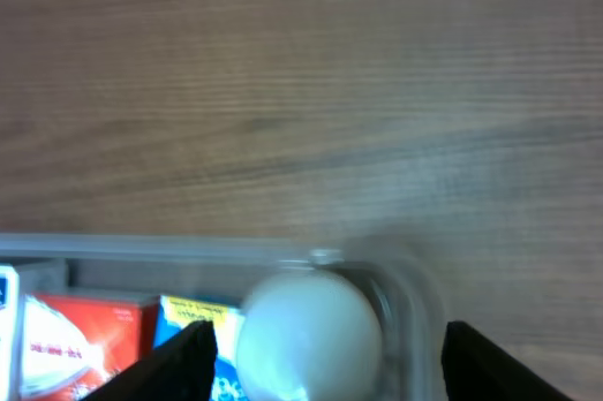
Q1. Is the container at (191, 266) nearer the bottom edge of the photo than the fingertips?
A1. no

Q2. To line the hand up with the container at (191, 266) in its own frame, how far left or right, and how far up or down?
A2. left: 8.0 centimetres, down: 5.7 centimetres

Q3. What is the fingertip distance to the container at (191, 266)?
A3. 15.4 centimetres

